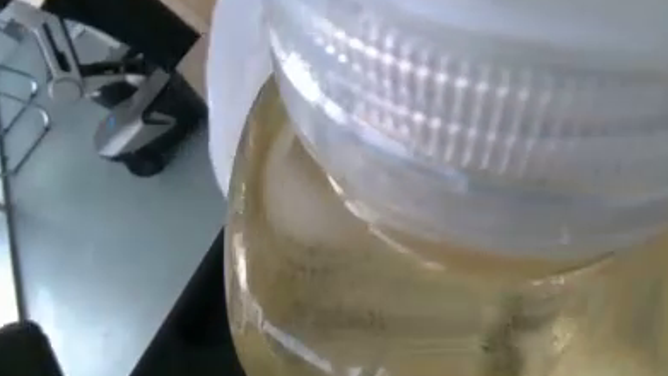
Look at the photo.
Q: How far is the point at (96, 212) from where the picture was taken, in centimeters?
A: Its depth is about 247.6 centimeters.
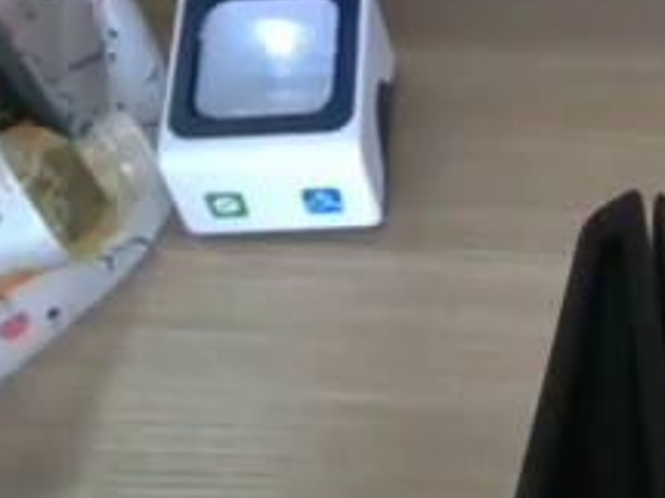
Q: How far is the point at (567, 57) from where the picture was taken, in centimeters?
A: Its depth is about 52.5 centimeters.
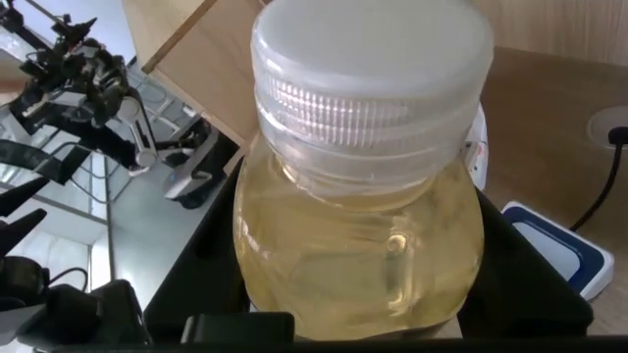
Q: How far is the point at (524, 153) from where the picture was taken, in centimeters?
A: Its depth is about 40.6 centimeters.
